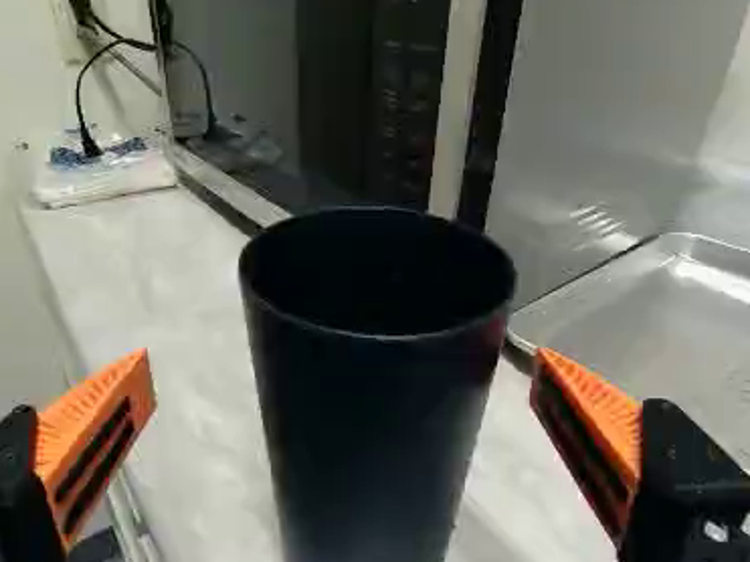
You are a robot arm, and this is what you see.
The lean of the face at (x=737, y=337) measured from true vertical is 87 degrees.
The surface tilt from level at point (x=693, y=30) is 89 degrees.
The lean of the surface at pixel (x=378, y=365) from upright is 3 degrees.
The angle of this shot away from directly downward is 59 degrees.
